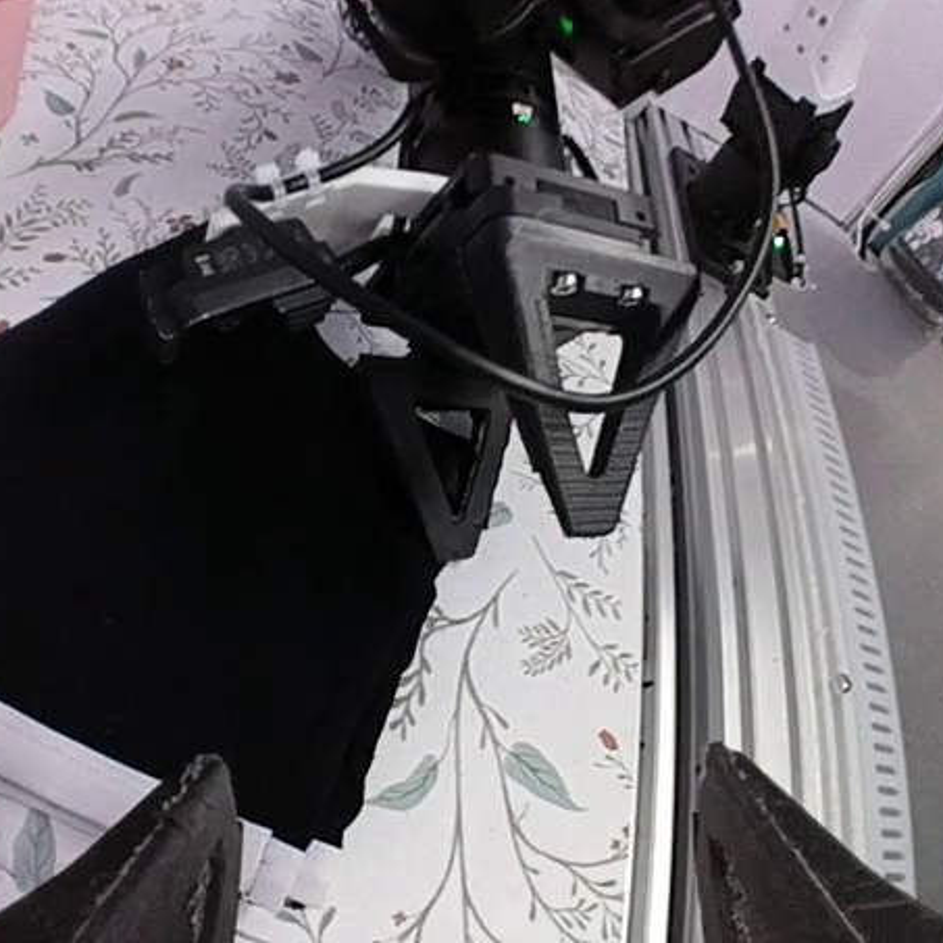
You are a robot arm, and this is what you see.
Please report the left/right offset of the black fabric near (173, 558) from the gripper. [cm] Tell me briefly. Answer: 9.1 centimeters left, more or less.
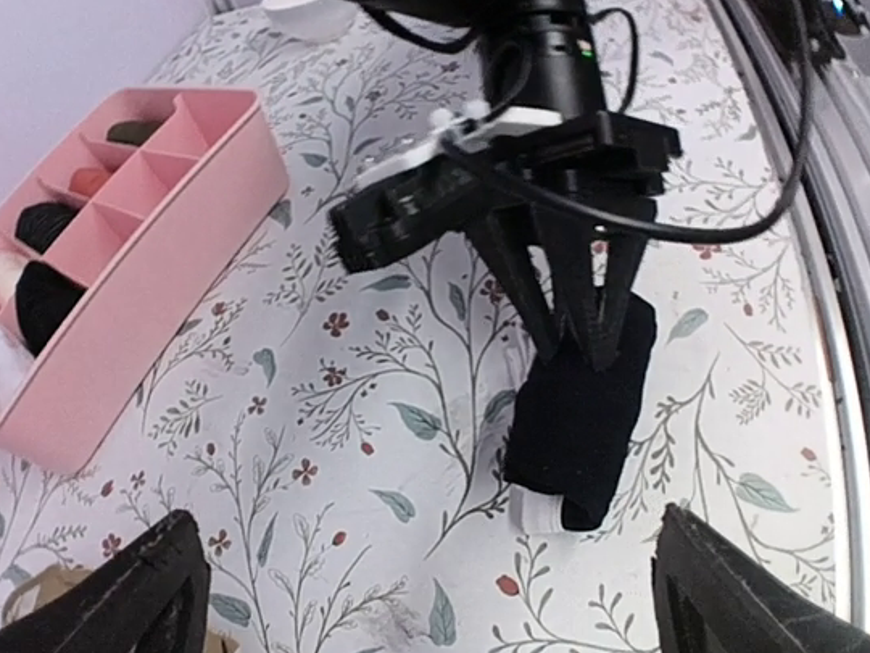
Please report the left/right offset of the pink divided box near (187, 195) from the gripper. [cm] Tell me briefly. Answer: 15.5 centimeters left, more or less.
